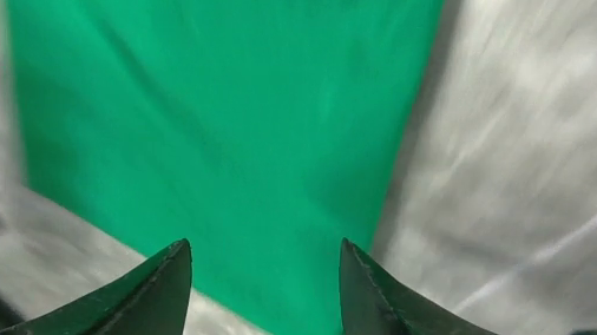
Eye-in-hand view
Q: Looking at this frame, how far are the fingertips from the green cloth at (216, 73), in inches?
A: 3.4 inches
